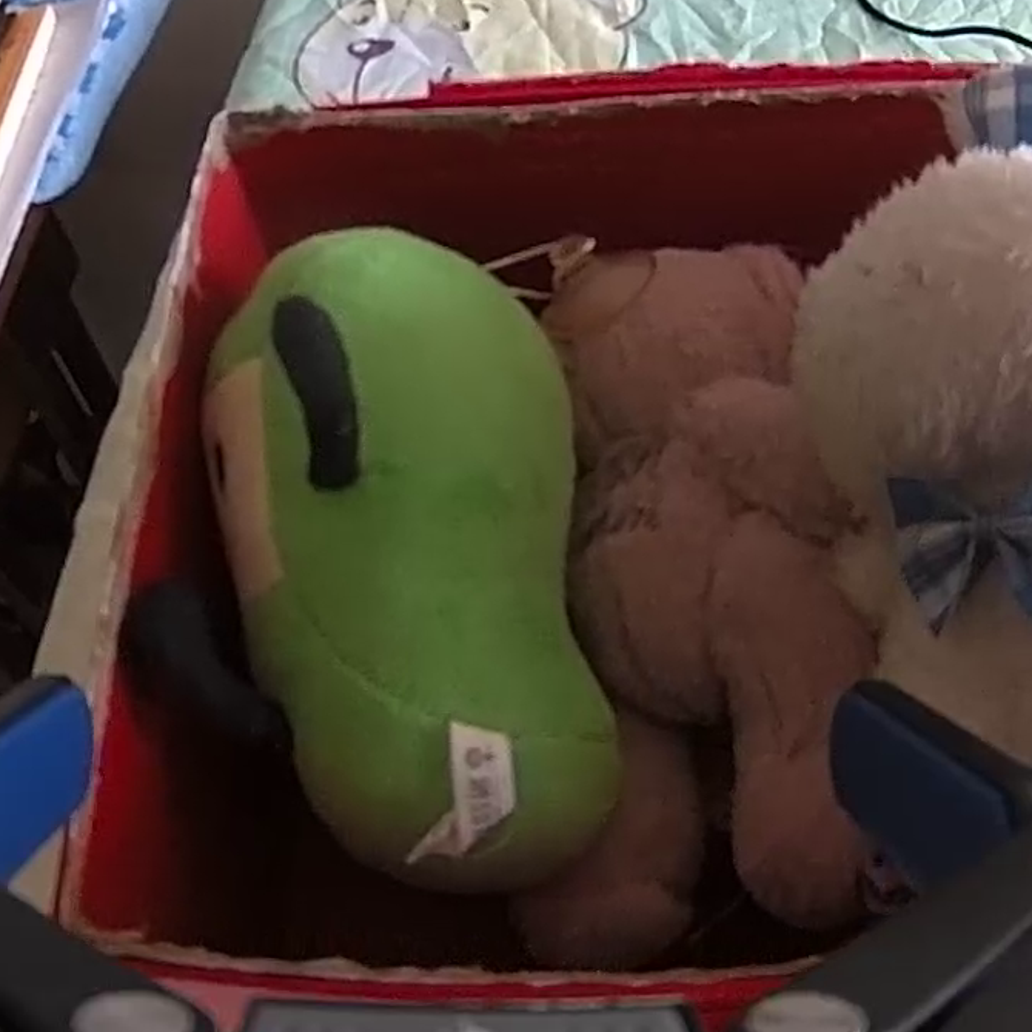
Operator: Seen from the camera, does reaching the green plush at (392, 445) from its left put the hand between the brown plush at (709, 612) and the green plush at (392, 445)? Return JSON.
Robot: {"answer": "no"}
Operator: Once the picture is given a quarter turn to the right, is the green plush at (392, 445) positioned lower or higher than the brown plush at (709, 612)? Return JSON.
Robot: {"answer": "higher"}
